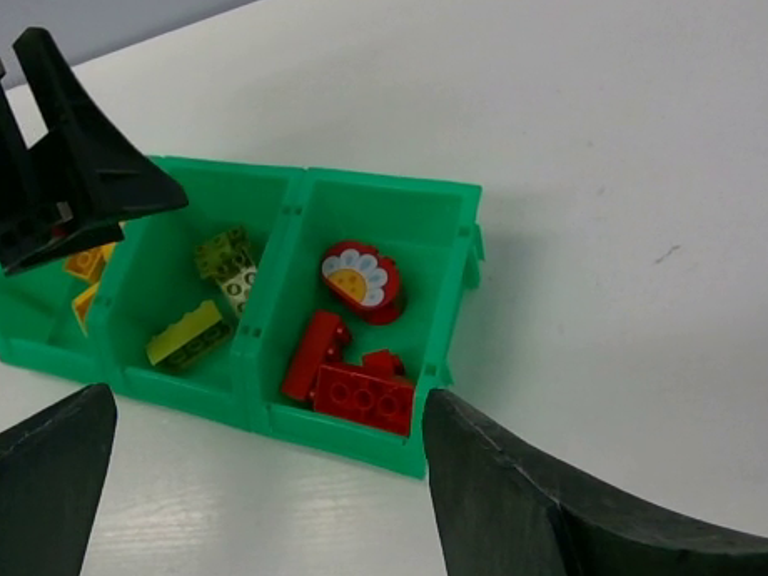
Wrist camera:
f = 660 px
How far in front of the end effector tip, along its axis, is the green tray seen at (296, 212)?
roughly 256 millimeters

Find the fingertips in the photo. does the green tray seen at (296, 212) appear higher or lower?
higher

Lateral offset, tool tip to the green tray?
right by 7 millimeters

